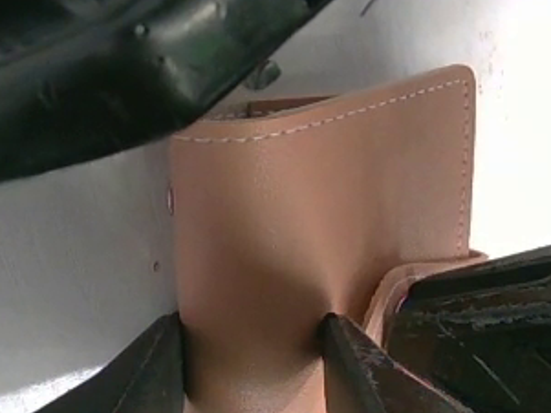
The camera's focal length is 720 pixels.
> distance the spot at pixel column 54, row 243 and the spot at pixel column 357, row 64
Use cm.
They're about 7.4 centimetres apart.
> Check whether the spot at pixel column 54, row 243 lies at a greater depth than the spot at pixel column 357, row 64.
no
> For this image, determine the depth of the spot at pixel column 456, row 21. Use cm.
I'd say 16.8 centimetres.
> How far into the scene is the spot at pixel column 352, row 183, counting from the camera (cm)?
The camera is 13.9 centimetres from the spot at pixel column 352, row 183.
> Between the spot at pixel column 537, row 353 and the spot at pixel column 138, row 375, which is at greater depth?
Probably the spot at pixel column 537, row 353.
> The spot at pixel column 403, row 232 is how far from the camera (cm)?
15.3 centimetres, roughly.
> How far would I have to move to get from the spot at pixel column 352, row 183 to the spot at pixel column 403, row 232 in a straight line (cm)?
About 2.1 centimetres.
